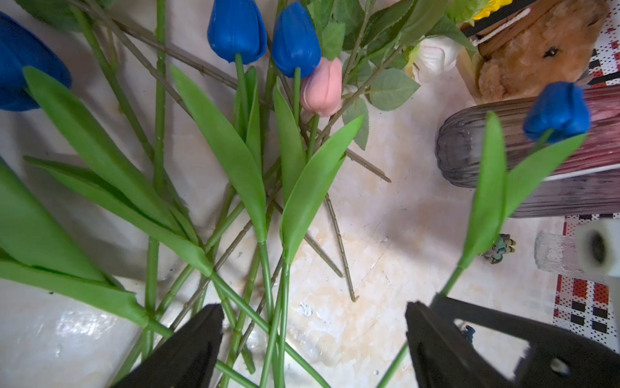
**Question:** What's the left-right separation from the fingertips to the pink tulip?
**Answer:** 0.7 cm to the right.

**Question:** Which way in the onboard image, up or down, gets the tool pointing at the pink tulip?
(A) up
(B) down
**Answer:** A

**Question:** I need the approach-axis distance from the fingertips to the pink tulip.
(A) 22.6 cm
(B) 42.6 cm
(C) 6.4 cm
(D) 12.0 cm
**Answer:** D

